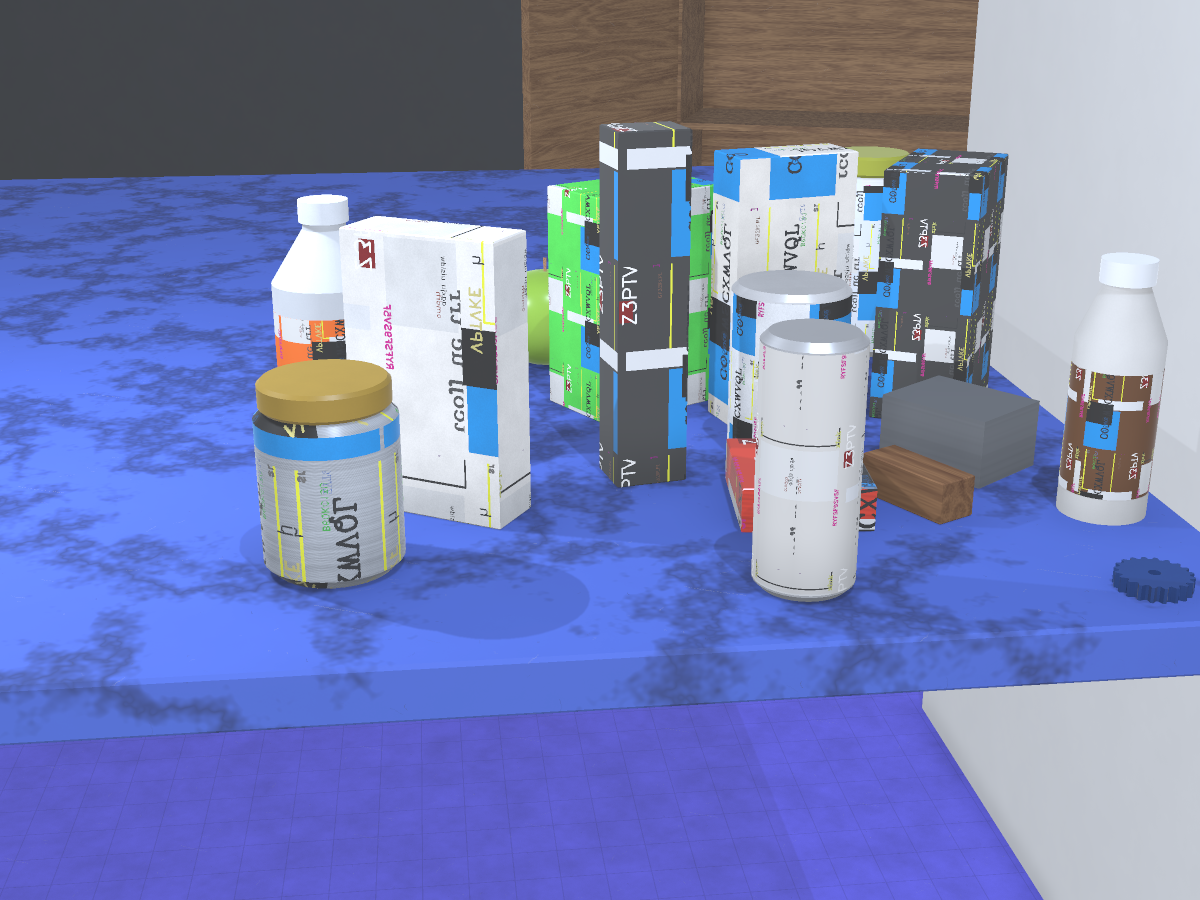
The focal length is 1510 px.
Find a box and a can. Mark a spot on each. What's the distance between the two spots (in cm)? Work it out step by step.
Box: at (937, 269), depth ≈ 97.7 cm
Can: at (809, 458), depth ≈ 72.4 cm
Gap in the image plane ≈ 16.9 cm
Depth gap = 97.7 − 72.4 = 25.3 cm
Straight-line distance = √(gap in the image plane² + depth gap²) = √(16.9² + 25.3²) = 30.4 cm
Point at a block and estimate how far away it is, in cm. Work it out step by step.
Pixel: (920, 484)
Edges: (907, 510), (927, 457)
Apparent span = √((927 − 907)² + (510 − 457)²) = 57 px
Real span ≈ 3.3 cm
Distance = focal length × real span / apparent span = 1510 × 3.3 / 57 = 87.4 cm
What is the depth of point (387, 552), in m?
0.774
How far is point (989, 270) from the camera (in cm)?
102.3
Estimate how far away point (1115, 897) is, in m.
1.702
